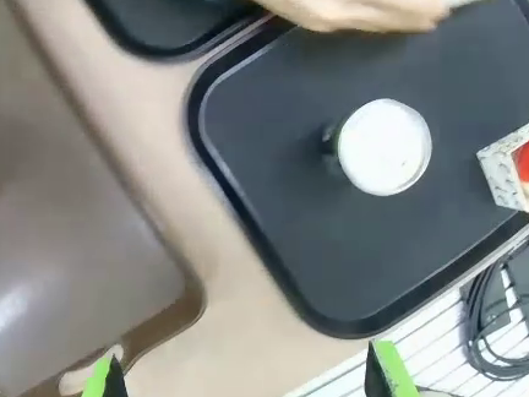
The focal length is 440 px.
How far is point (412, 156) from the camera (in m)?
0.23
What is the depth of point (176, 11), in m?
0.34
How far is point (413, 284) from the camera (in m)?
0.36
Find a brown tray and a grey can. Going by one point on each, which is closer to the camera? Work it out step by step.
Brown tray: at (41, 270), depth: about 38.2 cm
Grey can: at (385, 147), depth: about 23.2 cm
Depths: 23.2 < 38.2
Answer: grey can
